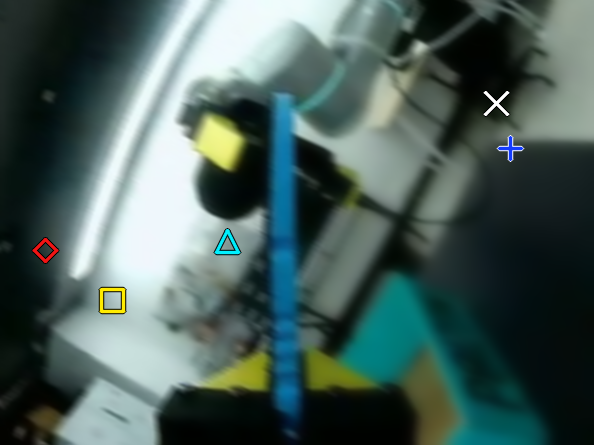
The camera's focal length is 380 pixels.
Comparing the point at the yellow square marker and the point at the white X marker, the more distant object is the point at the yellow square marker.
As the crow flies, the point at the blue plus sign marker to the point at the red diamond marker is 3.73 m.
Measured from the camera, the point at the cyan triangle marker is 3.03 m away.
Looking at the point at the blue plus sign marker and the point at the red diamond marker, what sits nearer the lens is the point at the blue plus sign marker.
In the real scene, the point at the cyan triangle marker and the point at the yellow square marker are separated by 1.55 m, point to point.
